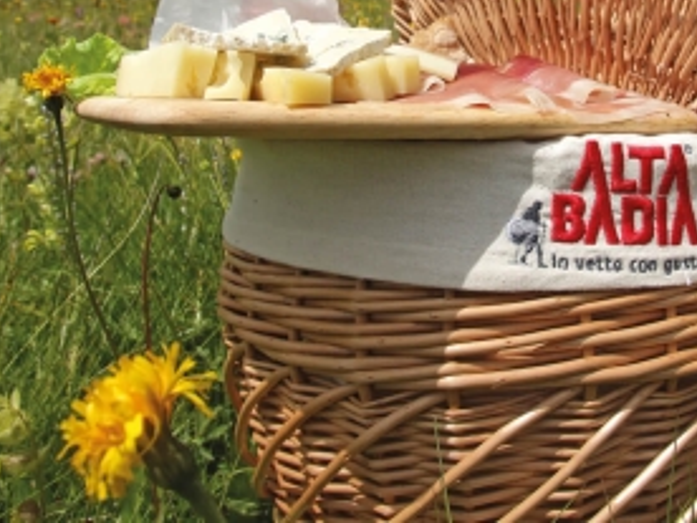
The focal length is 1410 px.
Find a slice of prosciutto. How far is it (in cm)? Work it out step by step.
Position in the image: (536, 92)
Endpoints: (400, 99), (670, 104)
Apparent size = √((670 − 400)² + (104 − 99)²) = 270 px
Actual size ≈ 15.3 cm
Distance from the camera = focal length × actual size / apparent size = 1410 × 15.3 / 270 = 79.9 cm
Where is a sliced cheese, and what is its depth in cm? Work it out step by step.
Position in the image: (246, 36)
Endpoints: (165, 34), (304, 44)
Apparent size = √((304 − 165)² + (44 − 34)²) = 139 px
Actual size ≈ 7.6 cm
Distance from the camera = focal length × actual size / apparent size = 1410 × 7.6 / 139 = 77.1 cm
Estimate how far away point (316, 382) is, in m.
0.759
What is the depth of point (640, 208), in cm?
71.9
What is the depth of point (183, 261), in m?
1.007
